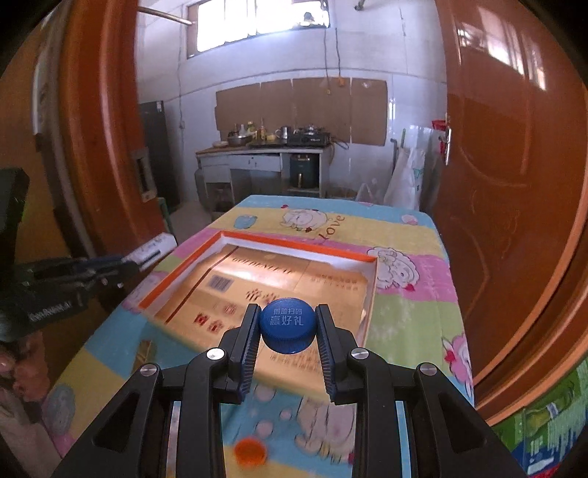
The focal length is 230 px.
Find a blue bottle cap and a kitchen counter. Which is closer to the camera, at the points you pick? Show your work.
Blue bottle cap: at (288, 324), depth ≈ 10.8 cm
Kitchen counter: at (261, 151), depth ≈ 169.5 cm
Comparison: 10.8 < 169.5
Closer: blue bottle cap
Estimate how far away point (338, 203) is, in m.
0.61
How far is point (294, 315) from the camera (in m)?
0.11
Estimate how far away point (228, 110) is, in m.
2.08
